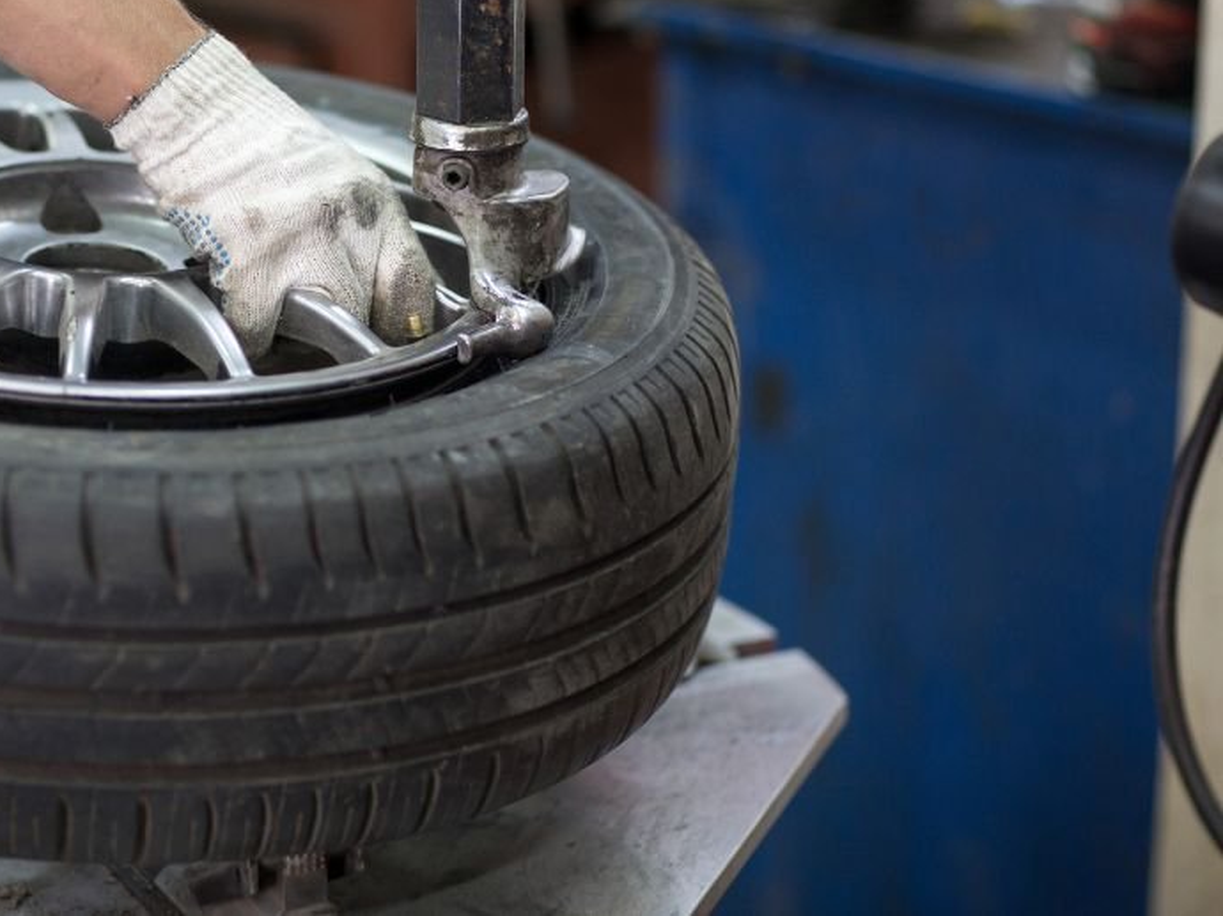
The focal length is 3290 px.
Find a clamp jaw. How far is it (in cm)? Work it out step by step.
Location: (497, 224)
Endpoints: (470, 124), (532, 353)
Size in the image = √((532 − 470)² + (353 − 124)²) = 237 px
Real size ≈ 10.6 cm
Depth = focal length × real size / size in the image = 3290 × 10.6 / 237 = 147.1 cm
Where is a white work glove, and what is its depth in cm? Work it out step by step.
Location: (275, 201)
Endpoints: (155, 87), (420, 335)
Size in the image = √((420 − 155)² + (335 − 87)²) = 363 px
Real size ≈ 16.6 cm
Depth = focal length × real size / size in the image = 3290 × 16.6 / 363 = 150.5 cm
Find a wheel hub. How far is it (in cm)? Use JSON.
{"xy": [0, 257], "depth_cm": 152.1}
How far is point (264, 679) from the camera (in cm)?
128.9
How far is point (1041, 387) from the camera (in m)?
2.20
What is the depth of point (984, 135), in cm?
219.2
